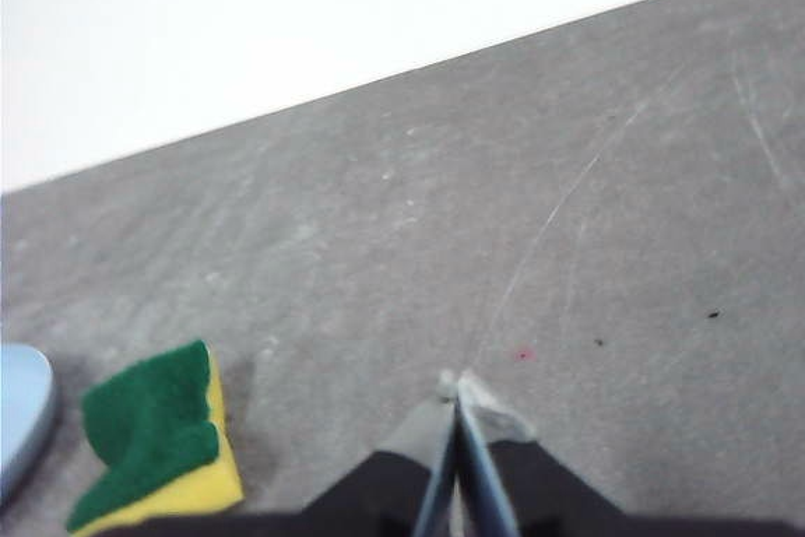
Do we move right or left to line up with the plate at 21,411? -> left
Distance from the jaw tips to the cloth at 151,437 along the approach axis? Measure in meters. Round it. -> 0.12 meters
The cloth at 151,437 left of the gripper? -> yep
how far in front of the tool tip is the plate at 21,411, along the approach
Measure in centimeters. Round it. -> 20 centimeters
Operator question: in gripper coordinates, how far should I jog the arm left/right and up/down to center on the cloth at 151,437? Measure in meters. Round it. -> left 0.14 meters and down 0.10 meters
